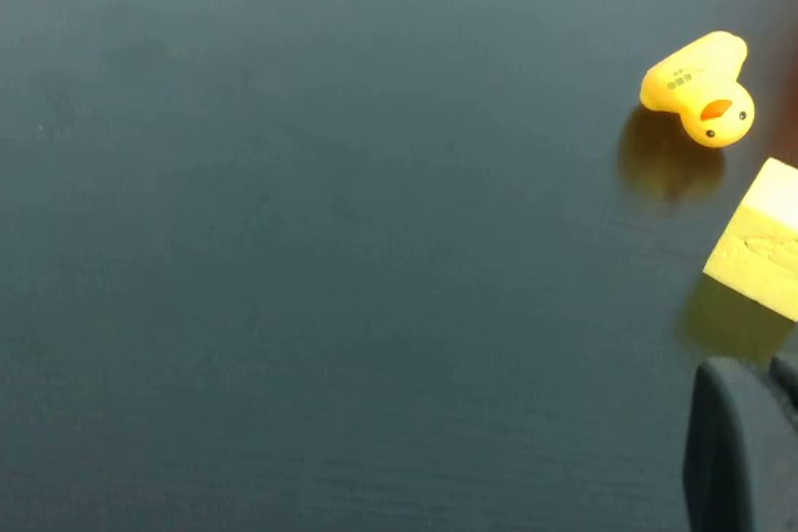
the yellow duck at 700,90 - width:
4.4cm
